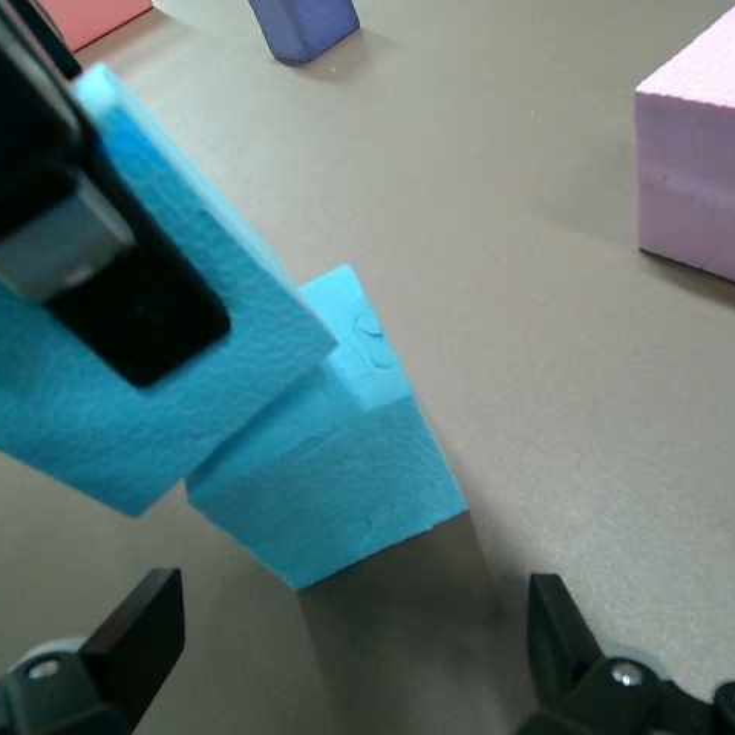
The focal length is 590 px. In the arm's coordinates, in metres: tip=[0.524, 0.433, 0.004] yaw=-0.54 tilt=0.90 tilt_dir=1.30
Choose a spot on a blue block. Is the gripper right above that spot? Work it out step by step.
Blue block: pixel (302, 29)
Going straight down, the gripper lands at: (361, 585)
Error right in the picture ≈ -0.055 m
Error up in the picture ≈ 0.446 m
Picture right, in the arm's axes = (cos(yaw), sin(yaw)) = (cos(-0.54), sin(-0.54)) = (0.858, -0.514)
Picture up, in the arm's axes = (-sin(yaw), cos(yaw)) = (0.514, 0.858)
Move = error right × picture right + error up × picture up = -0.055 × (0.858, -0.514) + 0.446 × (0.514, 0.858) = (0.182, 0.411) m
New position = tip + move = (0.524, 0.433) + (0.182, 0.411) = (0.706, 0.844) m
Length of the move = √(0.182² + 0.411²) = 0.449 m
Lined up (within 0.02 m)? 0.449 ≥ 0.02, so no
